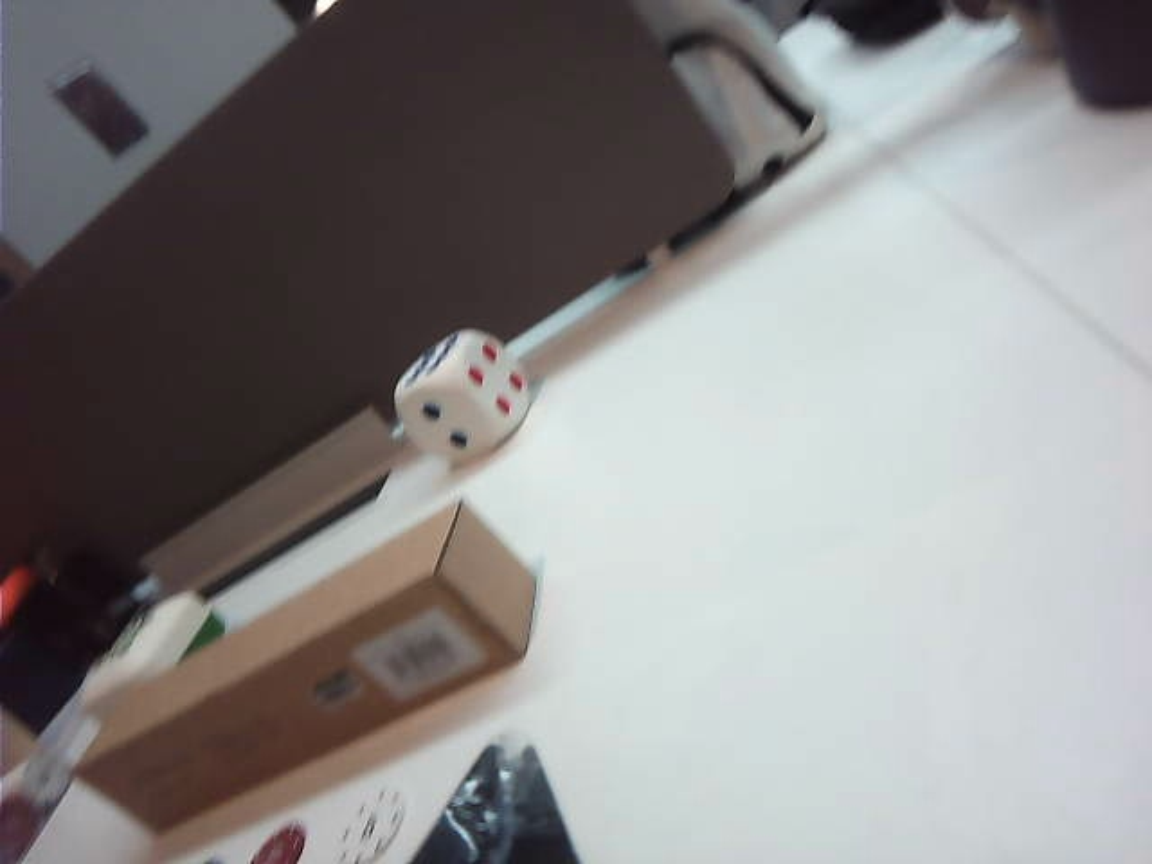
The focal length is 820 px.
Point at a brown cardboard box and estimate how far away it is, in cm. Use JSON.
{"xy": [429, 612], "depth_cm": 39.4}
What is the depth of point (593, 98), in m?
0.681
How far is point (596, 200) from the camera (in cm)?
72.7
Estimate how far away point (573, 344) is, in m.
0.743
